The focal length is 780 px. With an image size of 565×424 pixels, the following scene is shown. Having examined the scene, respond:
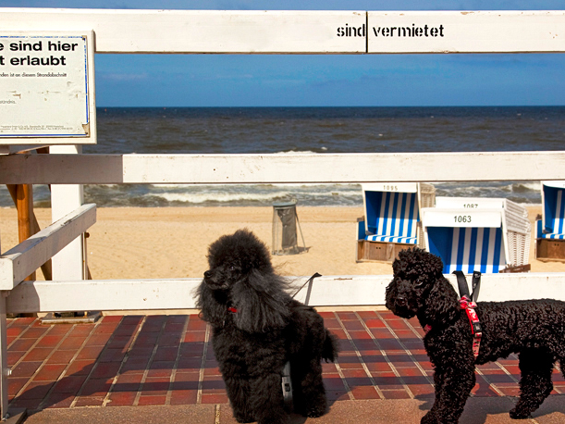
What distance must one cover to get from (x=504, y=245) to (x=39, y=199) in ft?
63.3

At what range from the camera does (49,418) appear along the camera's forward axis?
4.19 m

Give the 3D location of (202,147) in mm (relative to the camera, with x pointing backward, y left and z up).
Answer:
(-48418, 4874, 3944)

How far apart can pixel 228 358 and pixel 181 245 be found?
11.4m

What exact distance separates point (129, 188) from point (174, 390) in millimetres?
24129

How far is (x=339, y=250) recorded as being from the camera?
580 inches

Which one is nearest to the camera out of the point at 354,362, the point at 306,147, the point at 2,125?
the point at 2,125

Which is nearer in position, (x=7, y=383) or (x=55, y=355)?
(x=7, y=383)

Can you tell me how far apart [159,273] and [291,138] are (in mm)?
45192

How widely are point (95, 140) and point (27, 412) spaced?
1.54 metres

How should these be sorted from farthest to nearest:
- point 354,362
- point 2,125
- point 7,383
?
1. point 354,362
2. point 7,383
3. point 2,125

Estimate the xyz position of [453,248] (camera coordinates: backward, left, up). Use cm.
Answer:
(-1017, -224, -48)

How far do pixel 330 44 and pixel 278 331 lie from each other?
1450mm

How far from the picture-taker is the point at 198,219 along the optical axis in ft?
68.4

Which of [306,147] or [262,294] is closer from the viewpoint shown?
[262,294]

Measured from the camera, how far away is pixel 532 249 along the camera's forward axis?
48.9 ft

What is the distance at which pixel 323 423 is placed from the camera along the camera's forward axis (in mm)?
4089

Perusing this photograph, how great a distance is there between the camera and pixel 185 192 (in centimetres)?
2715

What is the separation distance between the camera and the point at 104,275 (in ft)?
39.5

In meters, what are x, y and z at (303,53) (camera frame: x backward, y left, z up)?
(-3.90, -0.11, 0.79)

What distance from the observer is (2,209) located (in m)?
22.5

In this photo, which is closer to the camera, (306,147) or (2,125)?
(2,125)

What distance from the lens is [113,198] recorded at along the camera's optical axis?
26.2 metres
